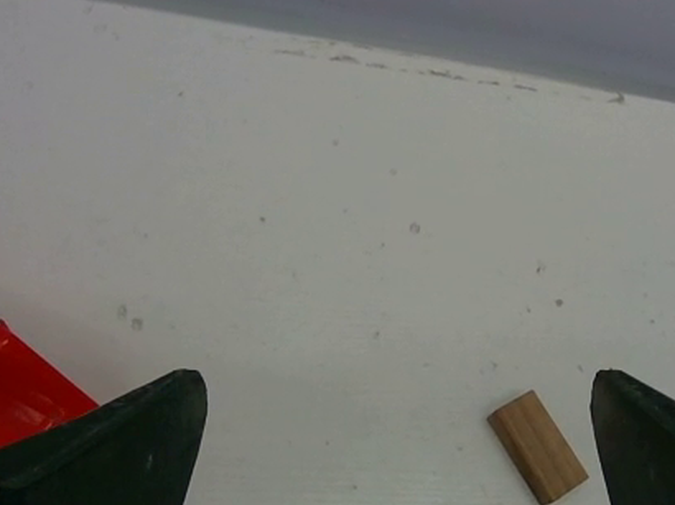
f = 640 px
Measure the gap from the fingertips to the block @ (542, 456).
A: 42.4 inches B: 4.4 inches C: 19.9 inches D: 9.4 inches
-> D
